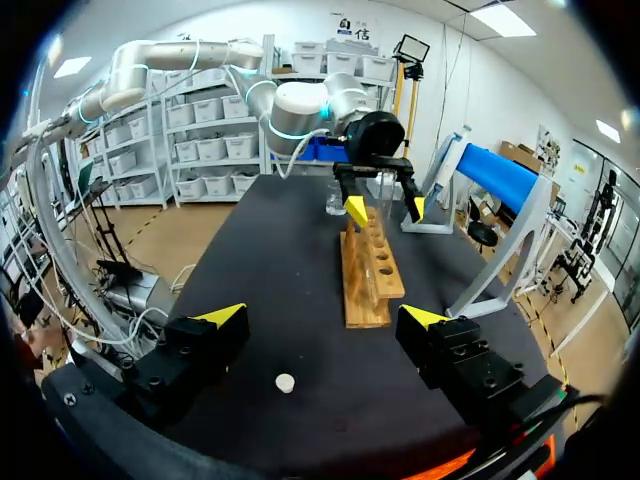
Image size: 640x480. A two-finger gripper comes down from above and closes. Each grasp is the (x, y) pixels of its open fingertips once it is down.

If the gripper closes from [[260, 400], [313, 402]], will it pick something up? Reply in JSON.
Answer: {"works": false, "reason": "slips"}

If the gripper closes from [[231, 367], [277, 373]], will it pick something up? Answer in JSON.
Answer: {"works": false, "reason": "misses"}

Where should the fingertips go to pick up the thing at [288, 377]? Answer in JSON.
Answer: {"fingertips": [[270, 390], [302, 380]]}

